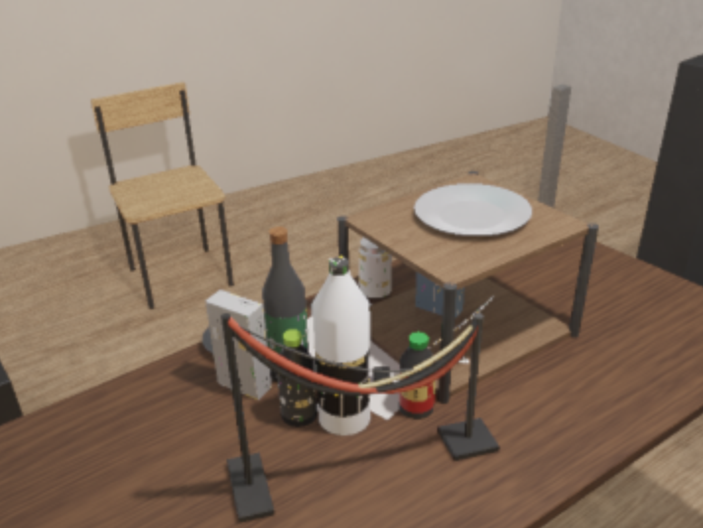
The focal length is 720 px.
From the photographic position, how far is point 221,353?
127.4 cm

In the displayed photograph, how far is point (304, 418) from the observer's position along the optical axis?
3.981 feet

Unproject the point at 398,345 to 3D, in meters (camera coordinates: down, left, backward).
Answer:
(0.158, -0.090, -1.391)

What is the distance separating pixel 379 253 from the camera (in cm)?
149.9

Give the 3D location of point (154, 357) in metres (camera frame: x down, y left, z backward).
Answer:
(0.380, 0.797, -2.852)

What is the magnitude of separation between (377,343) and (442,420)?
0.766ft

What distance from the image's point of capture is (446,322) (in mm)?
1178

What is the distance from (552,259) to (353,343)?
2.434 ft

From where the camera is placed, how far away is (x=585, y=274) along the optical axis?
135.2 cm

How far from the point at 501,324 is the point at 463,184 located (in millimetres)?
289

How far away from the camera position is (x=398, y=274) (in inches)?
64.63

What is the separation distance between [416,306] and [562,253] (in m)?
0.418

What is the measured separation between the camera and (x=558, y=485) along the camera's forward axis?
1.107 m

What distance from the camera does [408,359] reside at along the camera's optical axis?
118.6 centimetres

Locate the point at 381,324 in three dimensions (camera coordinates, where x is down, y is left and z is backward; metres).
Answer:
(0.122, -0.059, -1.454)

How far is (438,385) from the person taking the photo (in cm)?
129.0
